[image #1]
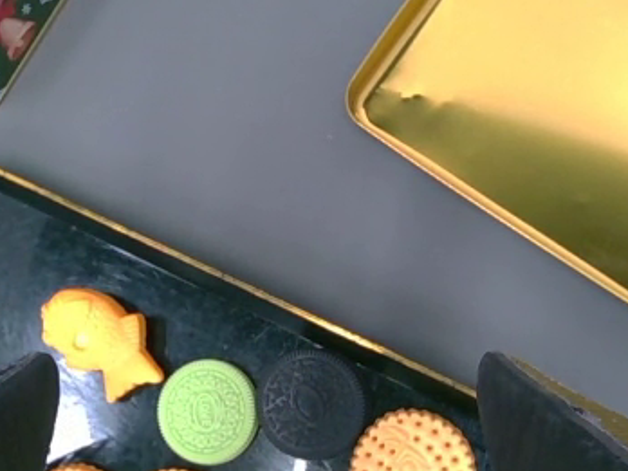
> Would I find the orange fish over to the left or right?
left
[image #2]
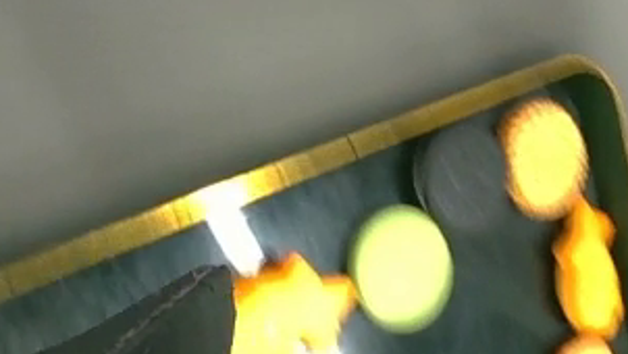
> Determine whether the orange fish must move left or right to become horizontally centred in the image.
left
